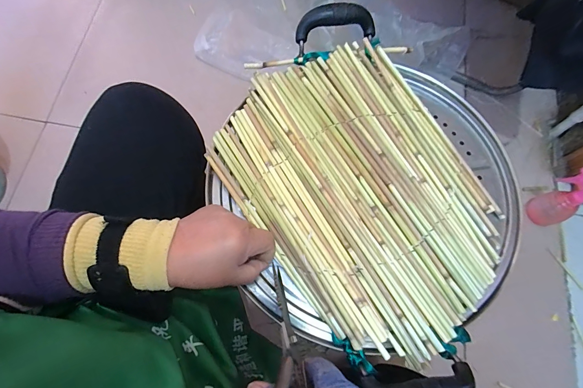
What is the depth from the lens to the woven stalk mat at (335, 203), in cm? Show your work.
Edge pixels: (258, 74), (453, 341)
True span across the view ≈ 37.6 cm
Apparent span = √((453 - 258)² + (341 - 74)²) = 331 px
Focal length ≈ 320 px
Distance from the camera = focal length × true span / apparent span = 320 × 37.6 / 331 = 36.4 cm
